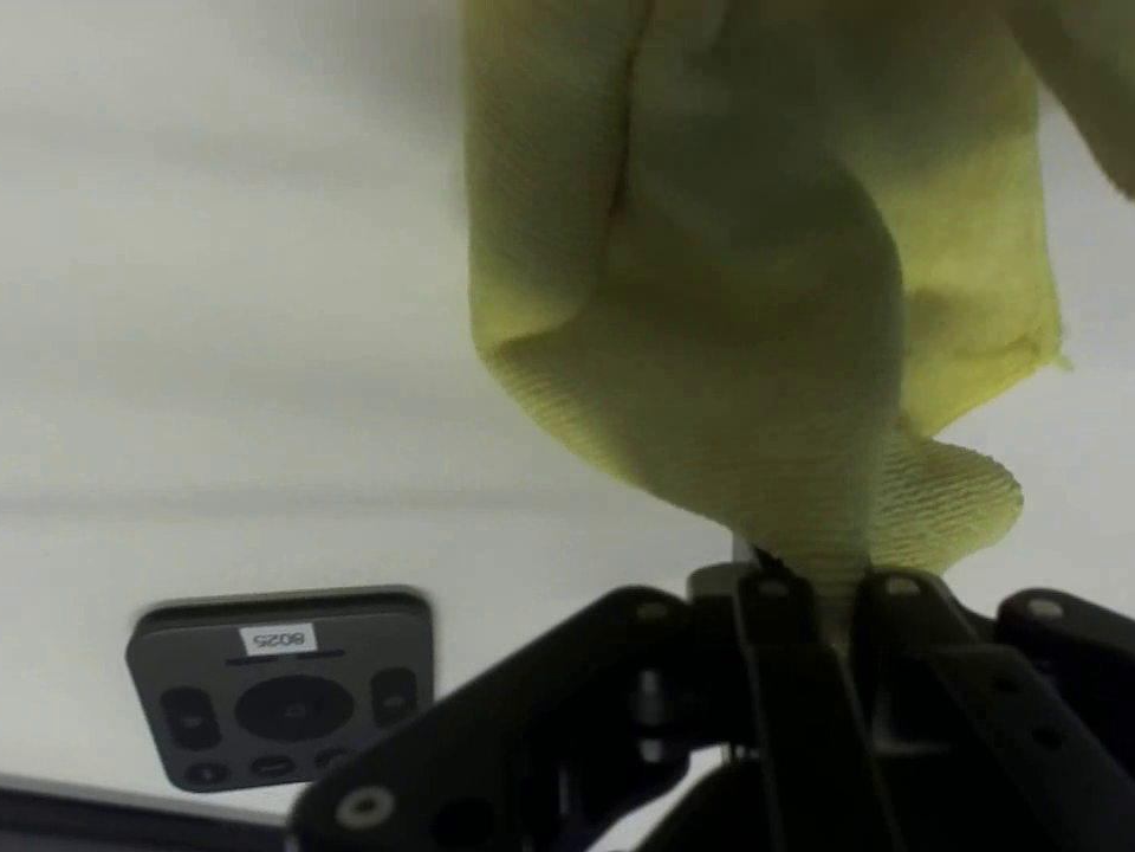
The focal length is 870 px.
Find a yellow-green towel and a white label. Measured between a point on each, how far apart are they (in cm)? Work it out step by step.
Yellow-green towel: pixel (760, 279), depth ≈ 16.3 cm
White label: pixel (272, 640), depth ≈ 25.7 cm
Gap across the image ≈ 15.9 cm
Depth gap = 25.7 - 16.3 = 9.4 cm
Distance = sqrt(gap across the image^2 + depth gap^2) = sqrt(15.9^2 + 9.4^2) = 18.5 cm
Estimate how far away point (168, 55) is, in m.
0.160
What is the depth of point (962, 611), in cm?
12.6
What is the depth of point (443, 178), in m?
0.184
